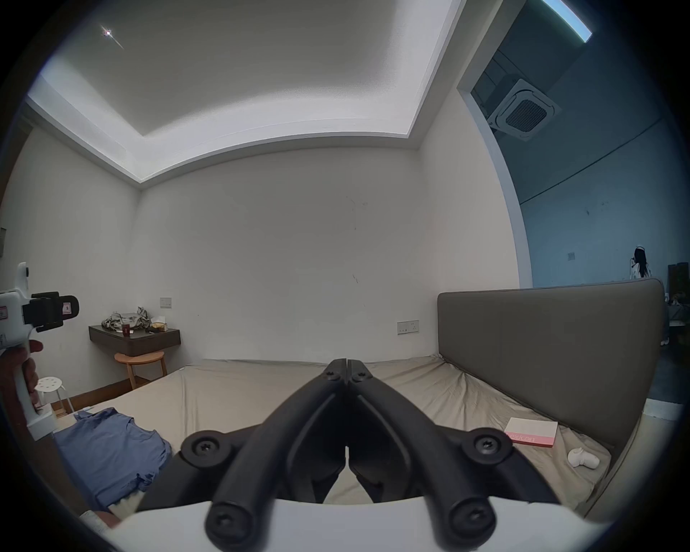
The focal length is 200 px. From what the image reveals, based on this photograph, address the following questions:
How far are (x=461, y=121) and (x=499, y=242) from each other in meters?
0.811

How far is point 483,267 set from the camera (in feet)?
3.224

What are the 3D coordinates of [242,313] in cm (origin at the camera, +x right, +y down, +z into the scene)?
(-80.6, 29.5, 147.3)

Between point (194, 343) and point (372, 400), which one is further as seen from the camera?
point (194, 343)

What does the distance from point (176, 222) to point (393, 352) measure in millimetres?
2313

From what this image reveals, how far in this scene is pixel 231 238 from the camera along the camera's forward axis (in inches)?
60.17

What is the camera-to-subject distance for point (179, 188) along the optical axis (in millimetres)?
1566

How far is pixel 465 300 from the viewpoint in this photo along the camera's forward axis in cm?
106.3

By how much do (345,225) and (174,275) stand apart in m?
1.639

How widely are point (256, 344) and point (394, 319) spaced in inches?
42.91

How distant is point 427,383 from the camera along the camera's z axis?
0.968m

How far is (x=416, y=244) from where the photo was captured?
155.2cm

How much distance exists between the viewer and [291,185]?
1.581m

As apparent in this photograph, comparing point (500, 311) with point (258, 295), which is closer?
point (500, 311)

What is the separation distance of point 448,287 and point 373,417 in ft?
5.009

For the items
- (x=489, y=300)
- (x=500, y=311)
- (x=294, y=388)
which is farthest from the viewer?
(x=294, y=388)

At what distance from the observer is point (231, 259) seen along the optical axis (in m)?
1.512

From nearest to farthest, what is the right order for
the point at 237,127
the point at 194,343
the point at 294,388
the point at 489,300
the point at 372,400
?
the point at 372,400, the point at 489,300, the point at 294,388, the point at 194,343, the point at 237,127

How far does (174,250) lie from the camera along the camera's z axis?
1504mm

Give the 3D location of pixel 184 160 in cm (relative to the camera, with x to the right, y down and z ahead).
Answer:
(-172.7, -125.7, 152.9)

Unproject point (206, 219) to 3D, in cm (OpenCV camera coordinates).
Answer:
(-124.8, -51.8, 154.0)

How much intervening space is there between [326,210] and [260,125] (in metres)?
1.234
